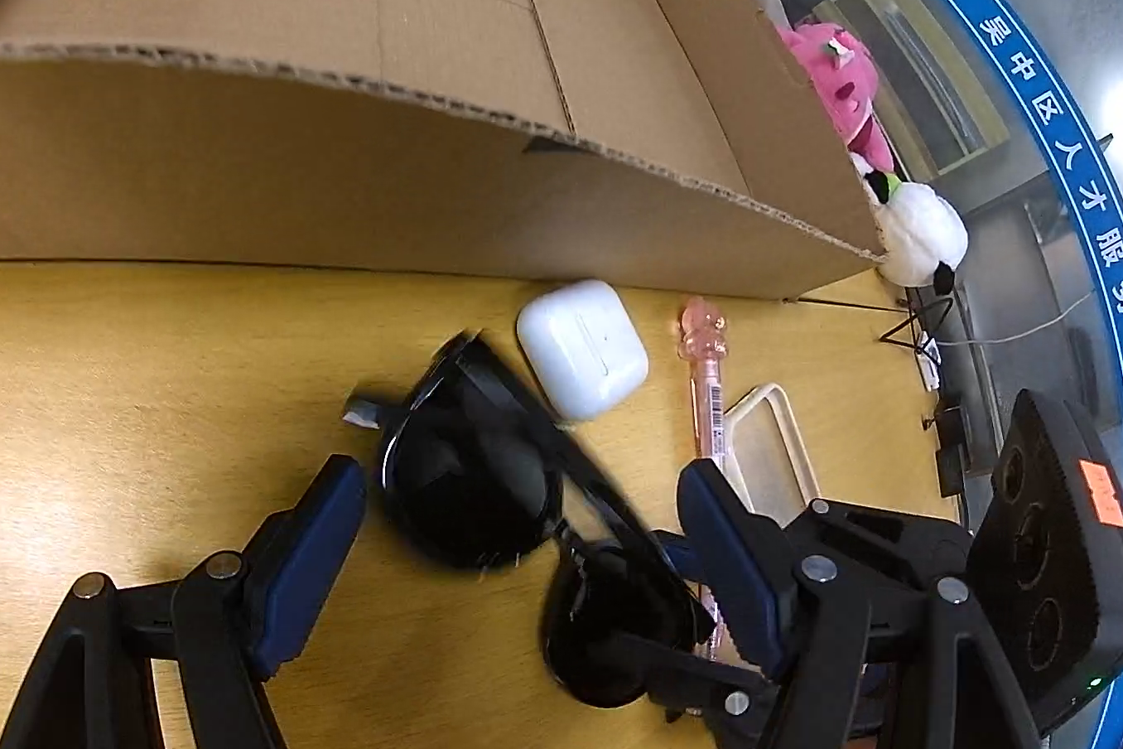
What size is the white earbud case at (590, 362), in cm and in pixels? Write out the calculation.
True size ≈ 4.1 cm
Edge pixels: (552, 291), (615, 407)
Apparent size = √((615 − 552)² + (407 − 291)²) = 132 px
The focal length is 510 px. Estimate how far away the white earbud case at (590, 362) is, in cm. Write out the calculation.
Depth = focal length × true size / apparent size = 510 × 4.1 / 132 = 15.8 cm
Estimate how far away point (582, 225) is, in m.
0.131
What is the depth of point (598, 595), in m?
0.131
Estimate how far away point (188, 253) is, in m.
0.109
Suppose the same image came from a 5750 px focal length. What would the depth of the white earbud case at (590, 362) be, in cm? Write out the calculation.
Depth = focal length × true size / apparent size = 5750 × 4.1 / 132 = 178.6 cm
